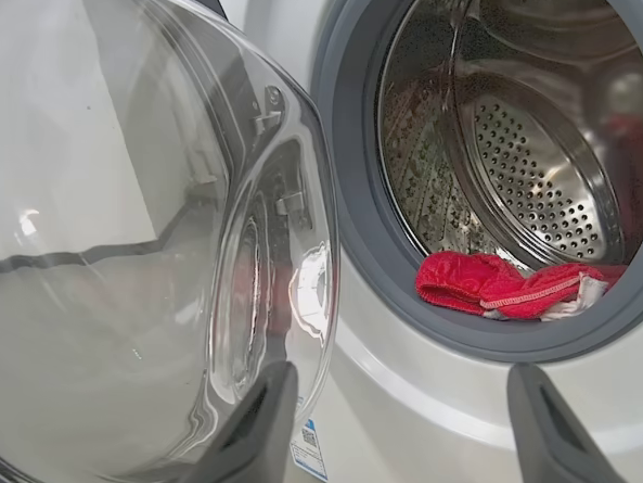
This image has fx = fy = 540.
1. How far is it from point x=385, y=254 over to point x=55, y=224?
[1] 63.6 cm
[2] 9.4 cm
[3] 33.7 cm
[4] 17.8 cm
[3] 33.7 cm
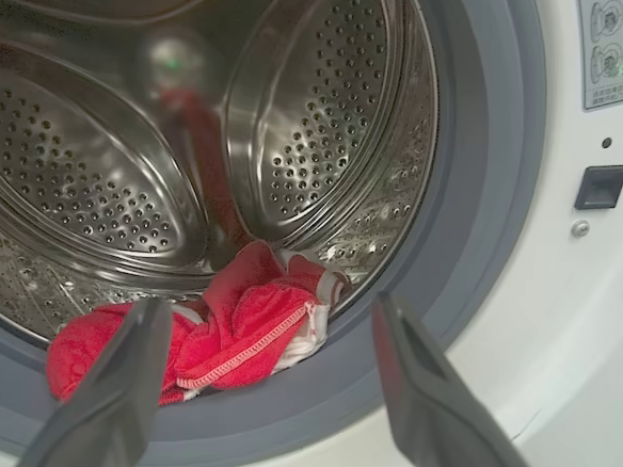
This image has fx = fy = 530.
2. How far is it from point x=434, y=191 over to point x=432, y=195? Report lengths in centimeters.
0.3 cm
